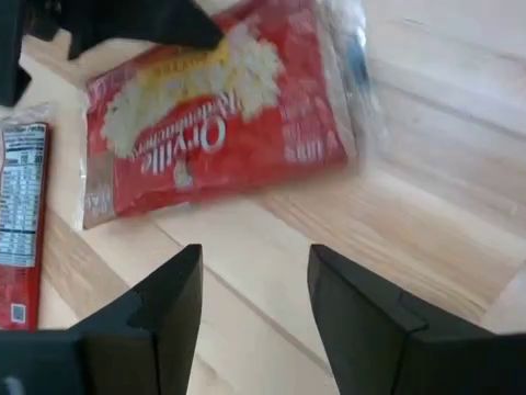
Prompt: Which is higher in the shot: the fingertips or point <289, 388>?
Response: The fingertips

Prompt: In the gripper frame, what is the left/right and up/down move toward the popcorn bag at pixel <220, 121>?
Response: Left by 1.1 centimetres, up by 2.9 centimetres

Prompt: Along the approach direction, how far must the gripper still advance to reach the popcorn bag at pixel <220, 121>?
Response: 8.8 centimetres

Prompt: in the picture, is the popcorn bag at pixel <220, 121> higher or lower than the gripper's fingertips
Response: Higher

